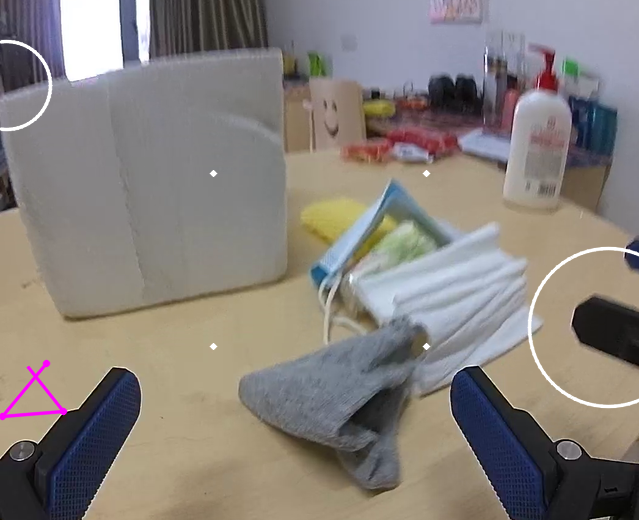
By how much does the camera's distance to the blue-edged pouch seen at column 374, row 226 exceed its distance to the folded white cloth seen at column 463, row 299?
About 5.9 cm
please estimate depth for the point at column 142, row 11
About 272.6 cm
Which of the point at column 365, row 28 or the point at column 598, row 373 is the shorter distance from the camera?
The point at column 598, row 373
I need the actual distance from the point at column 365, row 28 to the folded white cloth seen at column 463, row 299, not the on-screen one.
About 202.5 cm
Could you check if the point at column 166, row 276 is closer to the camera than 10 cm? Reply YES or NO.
NO
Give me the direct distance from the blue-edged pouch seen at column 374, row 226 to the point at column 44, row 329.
About 25.2 cm
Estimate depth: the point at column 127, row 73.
About 16.7 cm
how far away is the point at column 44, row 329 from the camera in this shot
About 21.6 cm
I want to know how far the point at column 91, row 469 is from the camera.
About 6.9 cm
